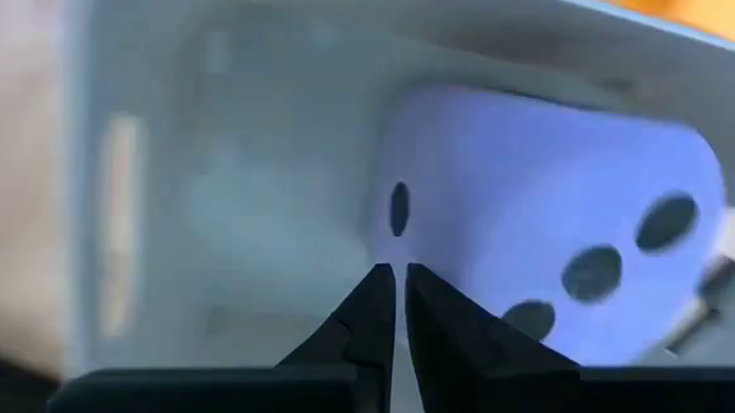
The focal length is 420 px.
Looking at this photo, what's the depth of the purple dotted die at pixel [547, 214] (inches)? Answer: 4.0in
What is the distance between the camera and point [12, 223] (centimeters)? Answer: 14.6cm
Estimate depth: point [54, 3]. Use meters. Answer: 0.124m
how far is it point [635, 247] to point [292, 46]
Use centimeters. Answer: 13.1cm
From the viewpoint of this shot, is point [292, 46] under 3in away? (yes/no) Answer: no
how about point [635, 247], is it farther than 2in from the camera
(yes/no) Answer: yes
